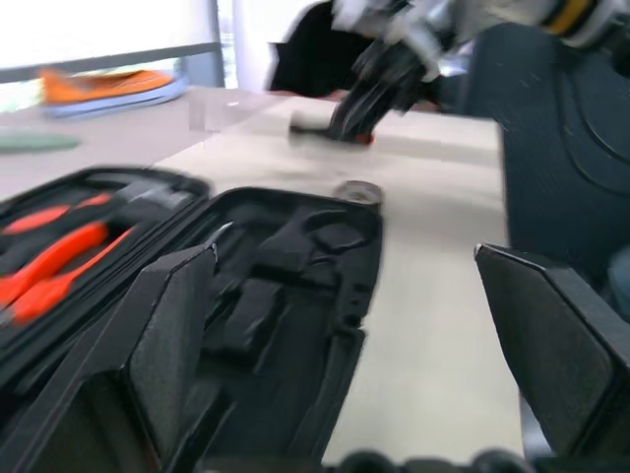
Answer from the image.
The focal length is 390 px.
From the lens, pixel (x=353, y=302) is about 211 mm away.
From the lens, pixel (x=190, y=421) is about 152 mm away.
The z-distance from the camera to pixel (x=283, y=305) is 223 mm.
Of pixel (x=300, y=344) and pixel (x=267, y=451), the one with the larger depth is pixel (x=300, y=344).
Measured from the camera, pixel (x=239, y=184) sits behind pixel (x=330, y=221) by 89 mm.
The straight-line distance between pixel (x=300, y=344) and pixel (x=190, y=421) is 65 mm.
distance from pixel (x=267, y=451) to pixel (x=283, y=305) is roughly 85 mm
